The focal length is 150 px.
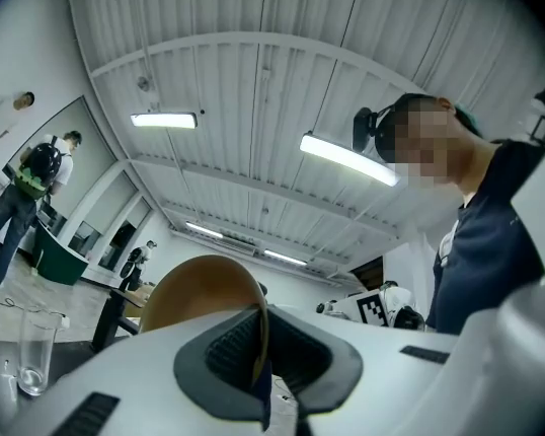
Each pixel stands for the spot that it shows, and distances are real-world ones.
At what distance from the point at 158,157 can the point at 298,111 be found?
280.0cm

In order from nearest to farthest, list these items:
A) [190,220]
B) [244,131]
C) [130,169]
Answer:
[244,131] → [130,169] → [190,220]

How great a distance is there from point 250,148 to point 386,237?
2.964 metres

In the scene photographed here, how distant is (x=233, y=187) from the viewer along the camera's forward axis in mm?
2855

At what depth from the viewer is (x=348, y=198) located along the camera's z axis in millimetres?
2391

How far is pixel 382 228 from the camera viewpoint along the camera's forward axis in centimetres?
250.0

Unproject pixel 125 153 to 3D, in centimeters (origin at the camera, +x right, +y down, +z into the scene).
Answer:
(-318.3, -151.5, 239.1)

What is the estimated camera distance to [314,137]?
1.457m

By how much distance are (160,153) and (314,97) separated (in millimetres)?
2855

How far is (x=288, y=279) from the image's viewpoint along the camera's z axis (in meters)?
4.736

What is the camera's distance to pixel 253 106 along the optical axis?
1603 millimetres

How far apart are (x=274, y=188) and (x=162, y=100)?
218.9 centimetres

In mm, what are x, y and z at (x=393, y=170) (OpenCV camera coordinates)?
(1325, -530, 1444)

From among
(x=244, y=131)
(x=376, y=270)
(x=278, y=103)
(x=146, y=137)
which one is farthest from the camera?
(x=376, y=270)

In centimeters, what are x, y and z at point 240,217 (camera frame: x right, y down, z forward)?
(-78.2, -1.8, 370.7)

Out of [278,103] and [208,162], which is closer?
[278,103]

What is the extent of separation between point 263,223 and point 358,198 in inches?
83.78

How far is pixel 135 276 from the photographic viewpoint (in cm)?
266.8

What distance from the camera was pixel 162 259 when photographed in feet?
13.792

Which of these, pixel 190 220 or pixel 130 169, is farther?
pixel 190 220

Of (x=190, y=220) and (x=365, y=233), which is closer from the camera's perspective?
(x=365, y=233)

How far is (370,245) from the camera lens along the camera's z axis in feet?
10.208

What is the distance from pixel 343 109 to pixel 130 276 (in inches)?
195.72
